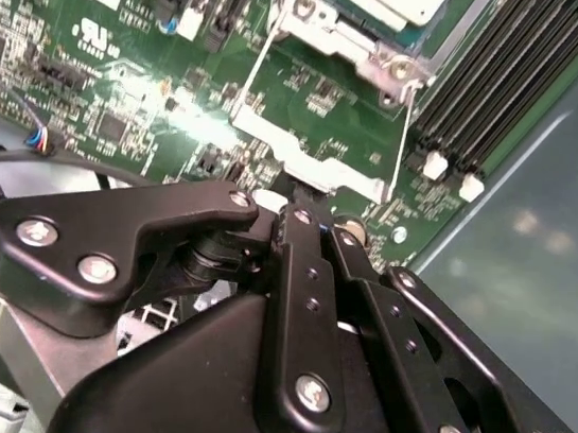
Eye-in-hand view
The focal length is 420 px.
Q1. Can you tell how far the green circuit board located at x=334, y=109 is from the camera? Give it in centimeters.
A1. Roughly 18.5 cm.

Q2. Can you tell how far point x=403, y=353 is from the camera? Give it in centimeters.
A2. Roughly 8.5 cm.

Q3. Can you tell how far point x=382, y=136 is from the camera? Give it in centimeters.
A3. Roughly 19.1 cm.

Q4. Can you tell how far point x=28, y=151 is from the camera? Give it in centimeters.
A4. Roughly 18.1 cm.

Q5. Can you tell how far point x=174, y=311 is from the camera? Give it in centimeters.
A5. Roughly 23.2 cm.

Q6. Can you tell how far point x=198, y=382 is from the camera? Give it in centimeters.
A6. Roughly 6.3 cm.

